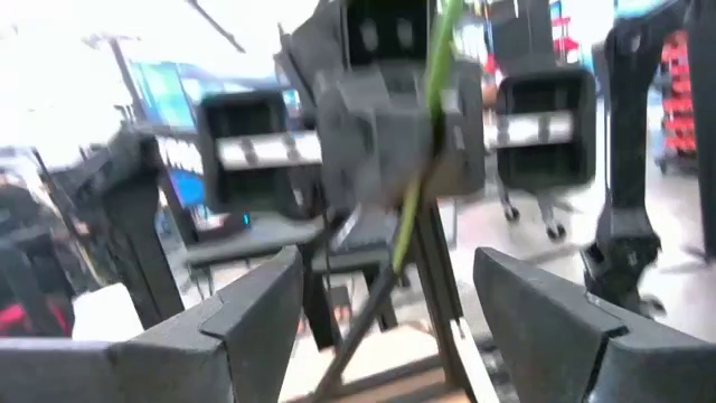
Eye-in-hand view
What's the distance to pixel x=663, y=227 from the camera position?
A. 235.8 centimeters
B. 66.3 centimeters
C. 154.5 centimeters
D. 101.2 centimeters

A

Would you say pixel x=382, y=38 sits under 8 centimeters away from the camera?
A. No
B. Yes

A

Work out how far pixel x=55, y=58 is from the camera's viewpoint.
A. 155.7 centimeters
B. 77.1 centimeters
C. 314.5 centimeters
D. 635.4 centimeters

C

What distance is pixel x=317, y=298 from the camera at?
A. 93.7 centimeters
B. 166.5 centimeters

A

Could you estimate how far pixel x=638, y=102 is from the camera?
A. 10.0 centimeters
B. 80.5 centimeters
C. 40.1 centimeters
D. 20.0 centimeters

C

